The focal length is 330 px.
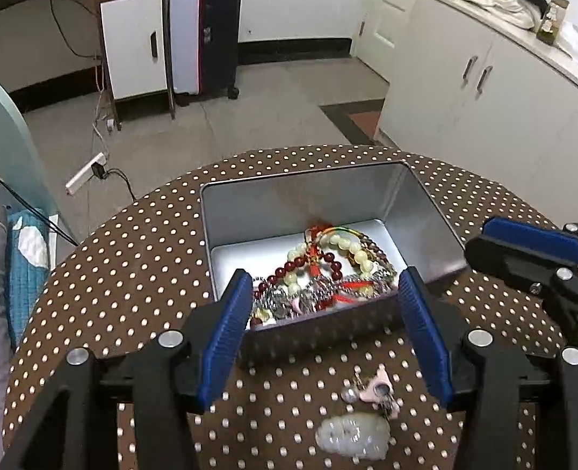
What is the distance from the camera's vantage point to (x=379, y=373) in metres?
0.189

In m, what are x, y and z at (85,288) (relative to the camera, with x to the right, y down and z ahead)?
(-0.148, 0.043, 0.207)

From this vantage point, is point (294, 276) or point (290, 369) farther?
point (294, 276)

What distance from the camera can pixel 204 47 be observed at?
4.311 feet

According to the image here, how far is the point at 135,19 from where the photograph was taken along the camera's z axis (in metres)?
1.005

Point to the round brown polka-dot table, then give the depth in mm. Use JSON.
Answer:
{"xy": [120, 268], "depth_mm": 221}

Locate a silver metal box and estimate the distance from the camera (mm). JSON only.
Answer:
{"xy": [270, 204], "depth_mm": 217}

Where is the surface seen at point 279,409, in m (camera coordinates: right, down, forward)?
(-0.008, 0.103, 0.177)

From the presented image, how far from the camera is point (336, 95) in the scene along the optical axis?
1.736 meters

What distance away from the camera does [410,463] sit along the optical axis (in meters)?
0.156

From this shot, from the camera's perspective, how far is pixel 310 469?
155 millimetres

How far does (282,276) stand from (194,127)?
138.8 centimetres

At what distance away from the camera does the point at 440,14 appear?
2.886ft

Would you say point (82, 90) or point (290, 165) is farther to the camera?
point (82, 90)

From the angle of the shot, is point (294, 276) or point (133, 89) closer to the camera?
point (294, 276)

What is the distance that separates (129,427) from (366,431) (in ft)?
0.451

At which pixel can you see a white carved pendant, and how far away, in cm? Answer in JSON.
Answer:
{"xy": [352, 436], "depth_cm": 16.2}

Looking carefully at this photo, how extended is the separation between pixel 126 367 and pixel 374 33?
7.647 ft

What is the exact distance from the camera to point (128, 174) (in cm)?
121.2

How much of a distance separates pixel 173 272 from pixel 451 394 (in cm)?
20.1
